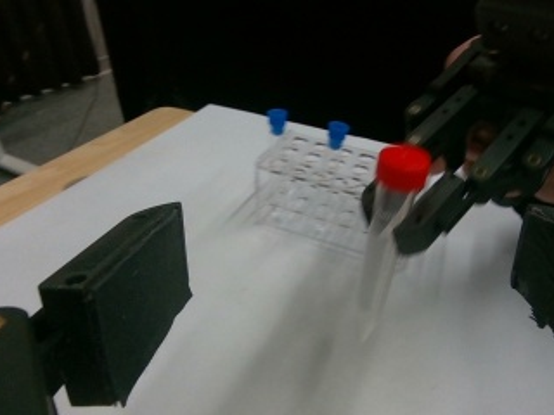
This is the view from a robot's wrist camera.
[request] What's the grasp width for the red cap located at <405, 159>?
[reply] 0.020 m
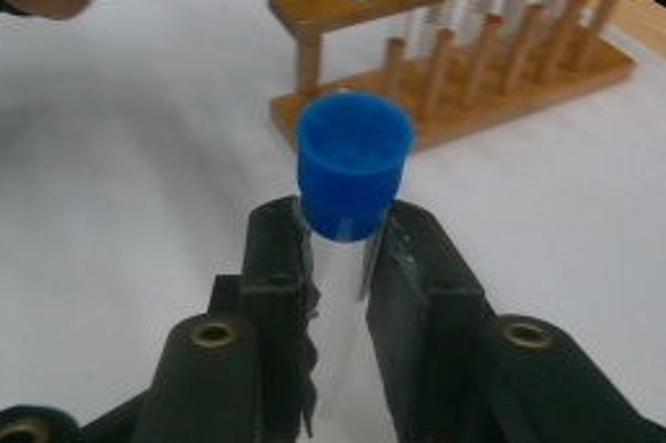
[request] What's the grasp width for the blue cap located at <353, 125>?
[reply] 0.012 m
